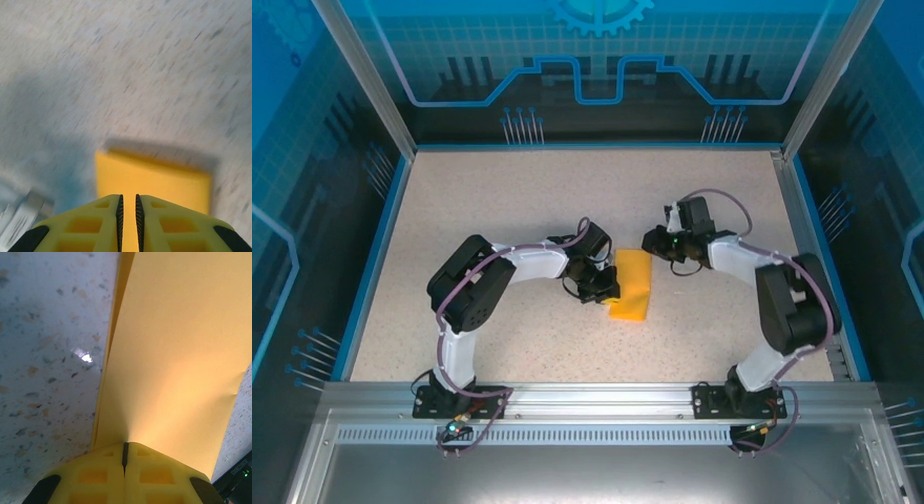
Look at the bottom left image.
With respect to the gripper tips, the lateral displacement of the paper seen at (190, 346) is 2.6 centimeters right.
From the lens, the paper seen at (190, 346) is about 8.2 centimeters away.
